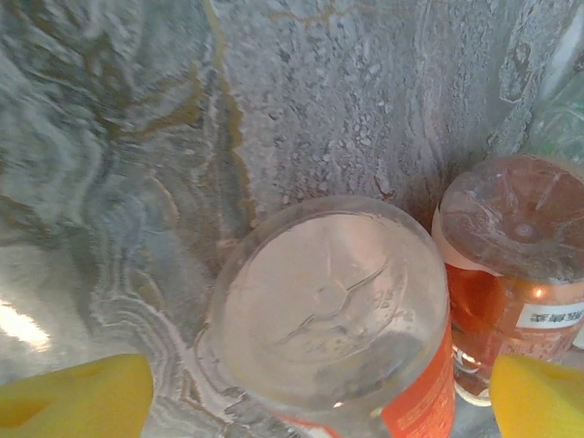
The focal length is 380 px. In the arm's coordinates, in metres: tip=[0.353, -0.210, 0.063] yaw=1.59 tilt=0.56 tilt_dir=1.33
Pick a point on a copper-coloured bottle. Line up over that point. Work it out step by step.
Copper-coloured bottle: at (528, 263)
Where the gripper would land: (320, 376)
Offset right in the image ≈ 0.065 m
Offset up in the image ≈ 0.014 m
Image right, in the arm's axes = (cos(yaw), sin(yaw)) = (cos(1.59), sin(1.59)) = (-0.019, 1.000)
Image up, in the arm's axes = (-sin(yaw), cos(yaw)) = (-1.000, -0.019)
Move = offset right × image right + offset up × image up = 0.065 × (-0.019, 1.000) + 0.014 × (-1.000, -0.019) = (-0.015, 0.065) m
Target = tip + move = (0.353, -0.210) + (-0.015, 0.065) = (0.338, -0.145) m
Length of the move = √((-0.015)² + 0.065²) = 0.067 m
Lined up before moving (within 0.02 m)? 0.067 ≥ 0.02, so no
